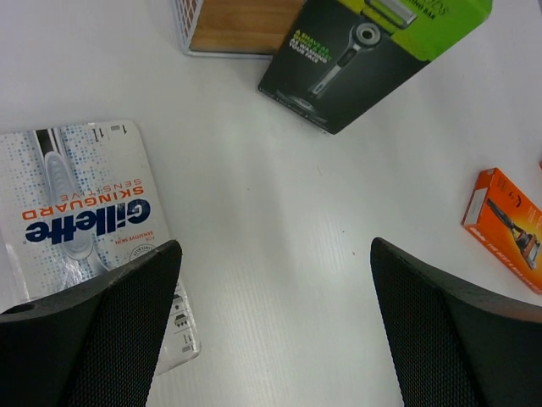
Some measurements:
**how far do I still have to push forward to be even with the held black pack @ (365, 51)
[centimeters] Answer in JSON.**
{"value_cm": 16.5}

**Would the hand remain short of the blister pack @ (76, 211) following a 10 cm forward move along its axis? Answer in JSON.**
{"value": false}

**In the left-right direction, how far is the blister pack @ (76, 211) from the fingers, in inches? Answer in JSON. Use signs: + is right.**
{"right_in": -5.7}

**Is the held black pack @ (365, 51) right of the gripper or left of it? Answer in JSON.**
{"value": "right"}

